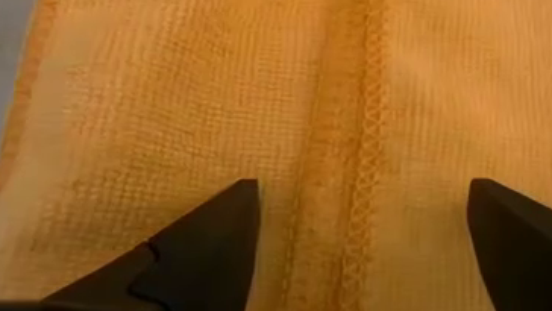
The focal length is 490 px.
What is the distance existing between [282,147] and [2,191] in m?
0.058

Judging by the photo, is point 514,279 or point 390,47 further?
point 390,47

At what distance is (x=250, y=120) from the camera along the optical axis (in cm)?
11.5

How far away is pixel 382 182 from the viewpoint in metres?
0.111

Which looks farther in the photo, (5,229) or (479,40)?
(479,40)

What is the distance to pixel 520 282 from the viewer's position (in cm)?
8.4

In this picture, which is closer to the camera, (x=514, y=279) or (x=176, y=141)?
(x=514, y=279)

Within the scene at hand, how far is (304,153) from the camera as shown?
11.5cm

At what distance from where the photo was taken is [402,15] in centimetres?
12.1

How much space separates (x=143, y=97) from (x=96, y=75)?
1.1 cm

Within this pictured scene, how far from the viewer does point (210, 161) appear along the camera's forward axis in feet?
0.366

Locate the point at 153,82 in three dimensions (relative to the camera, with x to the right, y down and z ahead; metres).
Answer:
(-0.026, -0.016, 0.110)

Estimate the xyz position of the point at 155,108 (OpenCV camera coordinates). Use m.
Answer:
(-0.026, -0.010, 0.109)

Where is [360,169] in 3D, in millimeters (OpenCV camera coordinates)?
(19, 3, 112)

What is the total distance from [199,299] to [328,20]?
7.9cm

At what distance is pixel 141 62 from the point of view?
0.361ft

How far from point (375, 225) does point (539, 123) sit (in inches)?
2.02

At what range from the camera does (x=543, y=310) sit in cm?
7.7

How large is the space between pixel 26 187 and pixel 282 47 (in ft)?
0.207

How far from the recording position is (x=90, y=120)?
0.106 metres

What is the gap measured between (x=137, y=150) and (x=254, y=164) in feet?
0.082
